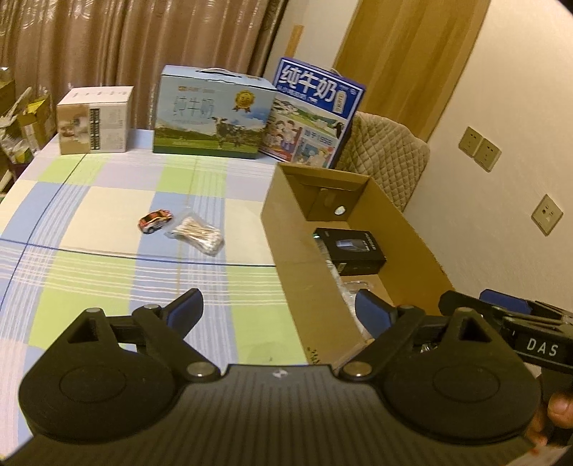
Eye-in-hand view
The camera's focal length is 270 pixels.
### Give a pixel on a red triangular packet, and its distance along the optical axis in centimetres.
I don't see any red triangular packet in this image.

### i need the depth for the surface at <418, 50>
About 63.6cm.

### Please estimate how far the surface at <350, 47> lies from the surface at <481, 90>.
About 50.9cm.

